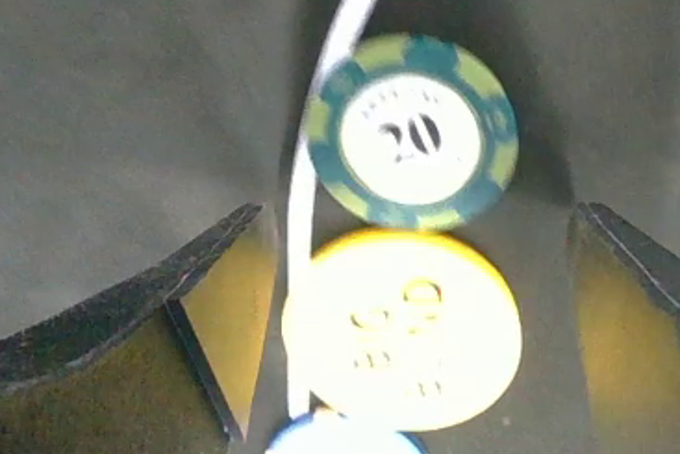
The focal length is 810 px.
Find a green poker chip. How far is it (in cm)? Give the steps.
Pixel: (410, 119)
Opposite edges: (306, 133), (516, 133)
Span in the image = 516 - 306 = 210 px
Physical span ~ 4.0 cm
Depth = focal length * physical span / span in the image = 810 * 4.0 / 210 = 15.4 cm
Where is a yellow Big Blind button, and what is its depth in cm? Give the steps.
Pixel: (399, 319)
Opposite edges: (289, 297), (520, 360)
Span in the image = sqrt((520 - 289)**2 + (360 - 297)**2) = 239 px
Physical span ~ 5.1 cm
Depth = focal length * physical span / span in the image = 810 * 5.1 / 239 = 17.3 cm
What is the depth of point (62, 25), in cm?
14.9
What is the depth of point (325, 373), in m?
0.178
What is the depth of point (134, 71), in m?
0.152
